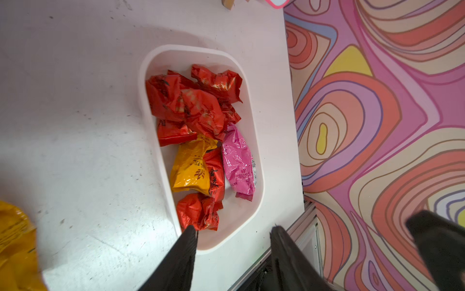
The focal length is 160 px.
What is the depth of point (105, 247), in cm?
19.1
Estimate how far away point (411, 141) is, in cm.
37.2
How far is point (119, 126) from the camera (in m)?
0.20
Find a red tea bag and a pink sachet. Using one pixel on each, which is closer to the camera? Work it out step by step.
Red tea bag: at (221, 84), depth ≈ 23.6 cm
Pink sachet: at (238, 160), depth ≈ 28.6 cm
Comparison: 23.6 < 28.6
Answer: red tea bag
